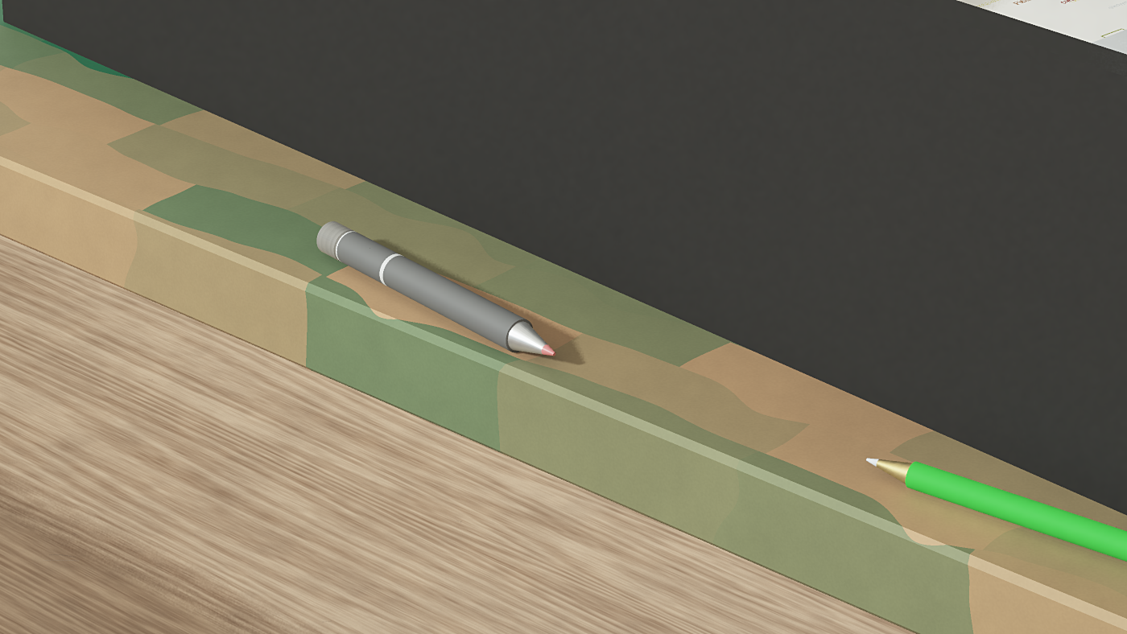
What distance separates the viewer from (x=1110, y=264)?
2.544 ft

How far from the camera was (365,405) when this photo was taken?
8.803 feet

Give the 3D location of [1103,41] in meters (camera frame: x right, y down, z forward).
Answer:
(0.165, -0.084, 0.922)

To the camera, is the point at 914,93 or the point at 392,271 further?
the point at 392,271

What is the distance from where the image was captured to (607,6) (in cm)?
88.5

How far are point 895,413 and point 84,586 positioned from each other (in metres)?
1.625

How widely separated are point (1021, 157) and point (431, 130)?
0.240m

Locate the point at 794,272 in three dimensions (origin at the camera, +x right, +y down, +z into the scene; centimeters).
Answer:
(6.6, -1.3, 86.1)

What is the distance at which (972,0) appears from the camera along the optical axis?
43.45 inches

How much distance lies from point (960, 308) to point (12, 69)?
41.6cm

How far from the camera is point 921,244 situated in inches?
32.35

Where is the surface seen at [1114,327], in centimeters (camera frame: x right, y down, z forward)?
(14.3, 0.3, 78.1)

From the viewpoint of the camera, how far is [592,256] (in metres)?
0.924

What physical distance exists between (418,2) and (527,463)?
0.532 ft

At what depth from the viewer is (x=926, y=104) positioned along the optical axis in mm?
806

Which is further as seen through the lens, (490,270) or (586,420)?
(490,270)

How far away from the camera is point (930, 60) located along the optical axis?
2.623 feet

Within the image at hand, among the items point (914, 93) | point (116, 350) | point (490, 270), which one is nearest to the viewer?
point (914, 93)

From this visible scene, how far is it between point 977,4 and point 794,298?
273 mm

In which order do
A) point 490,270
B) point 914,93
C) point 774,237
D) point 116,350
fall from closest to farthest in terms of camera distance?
1. point 914,93
2. point 774,237
3. point 490,270
4. point 116,350

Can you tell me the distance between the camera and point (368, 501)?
2.523 meters

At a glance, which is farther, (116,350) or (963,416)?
(116,350)

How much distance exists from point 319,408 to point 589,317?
1.790m
